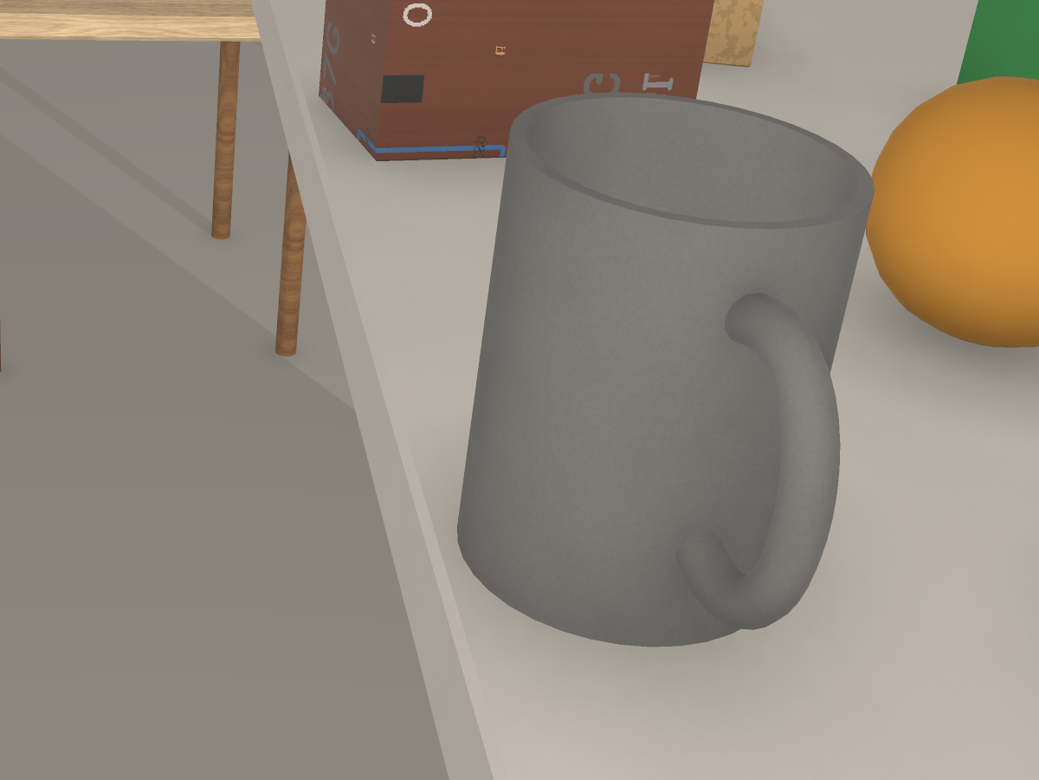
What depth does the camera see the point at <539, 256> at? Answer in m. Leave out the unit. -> 0.310
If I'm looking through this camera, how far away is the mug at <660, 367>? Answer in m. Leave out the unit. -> 0.307
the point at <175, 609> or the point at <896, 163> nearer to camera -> point at <896, 163>
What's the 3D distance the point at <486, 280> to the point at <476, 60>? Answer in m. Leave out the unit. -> 0.102
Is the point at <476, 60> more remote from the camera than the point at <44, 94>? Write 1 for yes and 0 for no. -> 0
